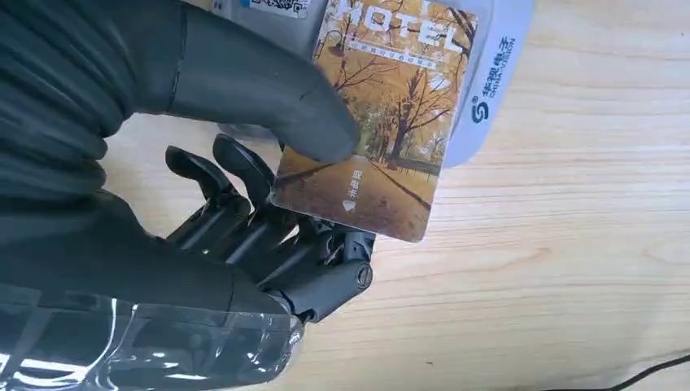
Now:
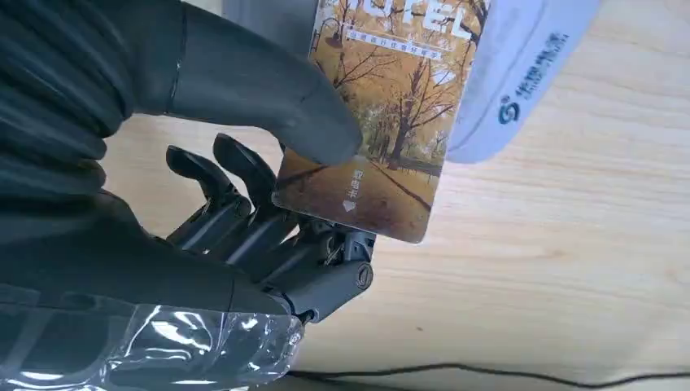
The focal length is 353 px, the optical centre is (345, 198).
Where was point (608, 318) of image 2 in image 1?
[605, 311]
